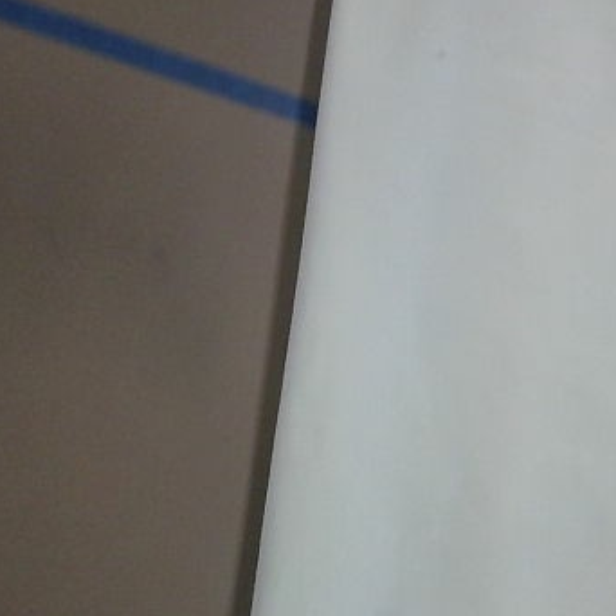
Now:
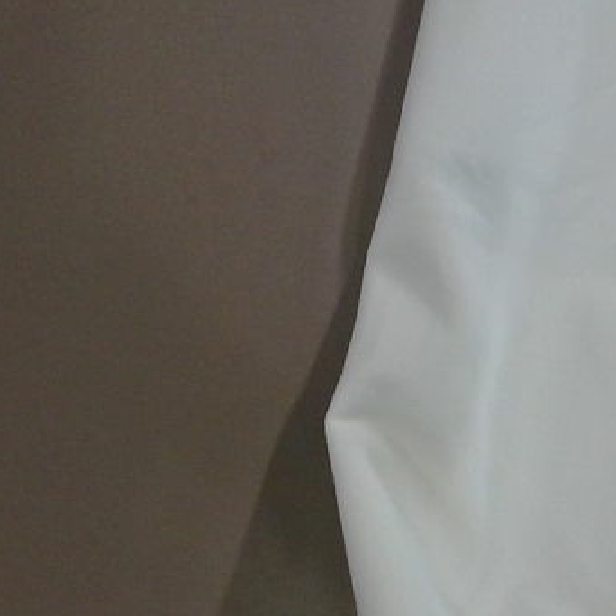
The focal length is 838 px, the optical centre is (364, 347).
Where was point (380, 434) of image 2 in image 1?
out of view
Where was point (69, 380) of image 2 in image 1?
out of view
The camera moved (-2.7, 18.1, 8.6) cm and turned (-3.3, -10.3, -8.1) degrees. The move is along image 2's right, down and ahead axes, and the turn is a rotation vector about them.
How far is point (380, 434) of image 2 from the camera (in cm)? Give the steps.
In image 1: out of view, so can't triangulate
Depth ≈ 19.2 cm
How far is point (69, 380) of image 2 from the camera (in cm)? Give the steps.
In image 1: out of view, so can't triangulate
Depth ≈ 19.4 cm
